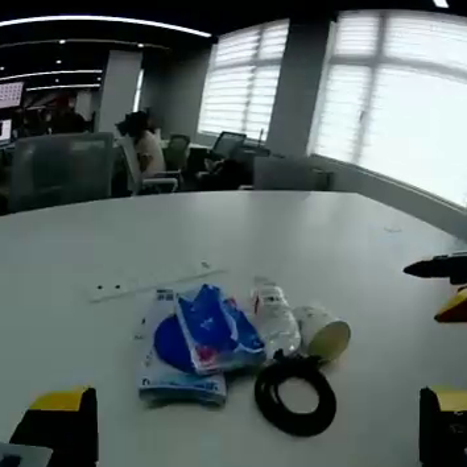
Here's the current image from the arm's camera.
the paper cup grasp width - 3.2 inches
